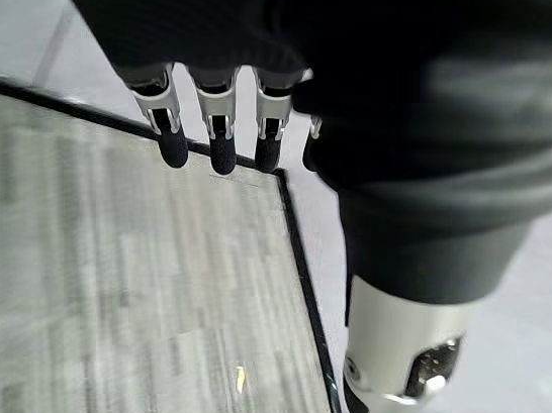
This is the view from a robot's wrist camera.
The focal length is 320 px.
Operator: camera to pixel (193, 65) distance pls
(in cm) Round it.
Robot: 8
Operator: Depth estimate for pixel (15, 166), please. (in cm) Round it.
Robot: 61
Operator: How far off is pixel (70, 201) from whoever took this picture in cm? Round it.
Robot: 67
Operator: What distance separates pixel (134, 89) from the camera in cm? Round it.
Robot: 12
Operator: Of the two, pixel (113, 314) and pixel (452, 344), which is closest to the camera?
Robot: pixel (452, 344)
